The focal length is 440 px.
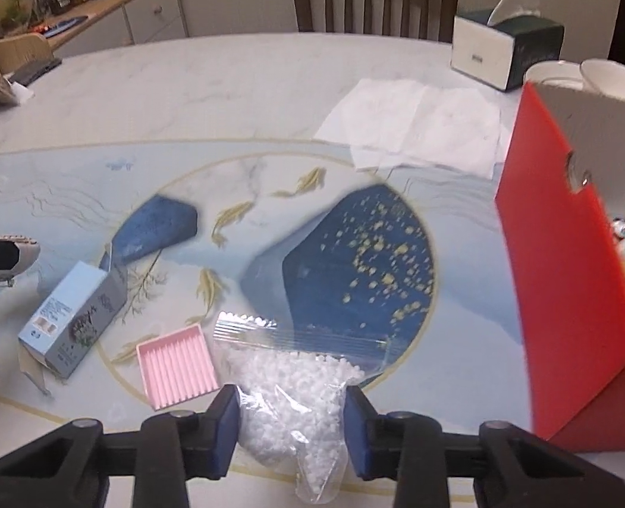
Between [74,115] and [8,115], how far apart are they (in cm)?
17.5

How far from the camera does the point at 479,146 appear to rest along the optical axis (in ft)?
1.27

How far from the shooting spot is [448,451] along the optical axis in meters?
0.08

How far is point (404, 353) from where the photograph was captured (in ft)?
0.82

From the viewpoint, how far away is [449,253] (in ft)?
0.99

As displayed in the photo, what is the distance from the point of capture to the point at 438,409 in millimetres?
225

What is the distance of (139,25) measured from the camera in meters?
0.98

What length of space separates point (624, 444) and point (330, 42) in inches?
22.98

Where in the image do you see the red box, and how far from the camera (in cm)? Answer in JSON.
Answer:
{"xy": [575, 265], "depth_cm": 18.7}

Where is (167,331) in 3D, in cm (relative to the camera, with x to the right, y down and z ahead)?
(-9.3, 4.8, 26.9)

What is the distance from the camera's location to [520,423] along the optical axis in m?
0.21

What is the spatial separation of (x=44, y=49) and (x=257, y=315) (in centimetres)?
77.5

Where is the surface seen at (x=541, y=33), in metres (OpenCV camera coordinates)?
(0.280, -0.275, 0.442)

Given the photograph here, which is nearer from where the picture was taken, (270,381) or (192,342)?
(270,381)

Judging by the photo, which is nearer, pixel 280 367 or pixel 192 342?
pixel 280 367

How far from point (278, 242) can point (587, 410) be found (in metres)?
0.23

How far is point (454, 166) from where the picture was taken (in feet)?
1.20

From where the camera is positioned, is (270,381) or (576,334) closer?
(270,381)
